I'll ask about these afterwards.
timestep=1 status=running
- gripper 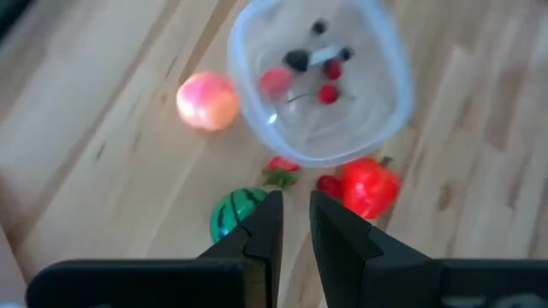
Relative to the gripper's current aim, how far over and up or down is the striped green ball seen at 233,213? 4.4 centimeters left and 6.1 centimeters down
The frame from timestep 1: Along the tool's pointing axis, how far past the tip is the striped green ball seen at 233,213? 9.2 centimeters
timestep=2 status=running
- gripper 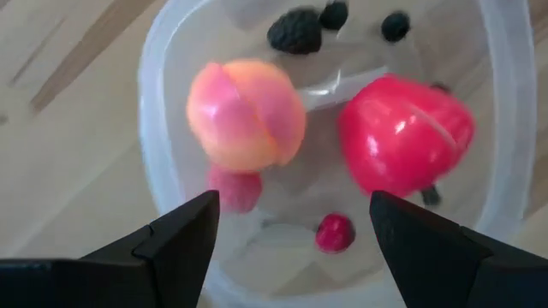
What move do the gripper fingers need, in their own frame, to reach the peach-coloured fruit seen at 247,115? 2.2 centimeters left, 3.3 centimeters up and 1.2 centimeters forward
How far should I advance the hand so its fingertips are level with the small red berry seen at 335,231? 4.5 centimeters
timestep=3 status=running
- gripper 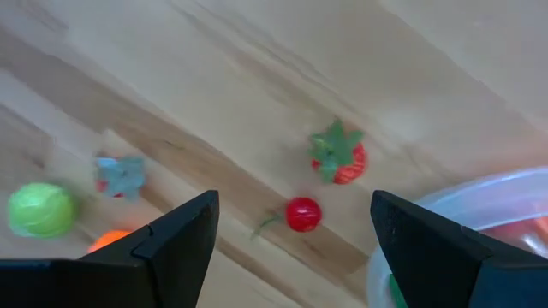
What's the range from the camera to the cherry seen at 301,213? 19.3 centimeters
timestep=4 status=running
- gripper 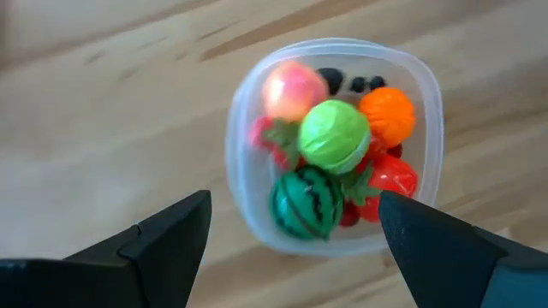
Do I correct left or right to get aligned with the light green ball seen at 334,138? right
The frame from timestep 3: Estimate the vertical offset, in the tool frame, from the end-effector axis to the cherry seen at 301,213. 4.7 centimeters down
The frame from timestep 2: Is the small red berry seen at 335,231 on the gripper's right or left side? right
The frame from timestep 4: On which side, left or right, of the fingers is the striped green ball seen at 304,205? right
